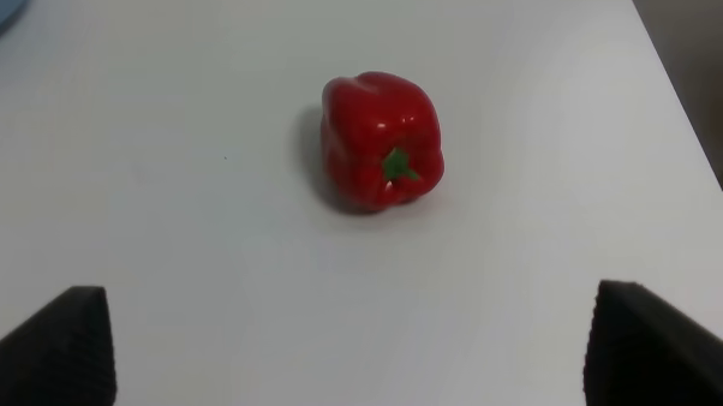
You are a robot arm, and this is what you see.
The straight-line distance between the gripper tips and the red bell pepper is 31 centimeters.
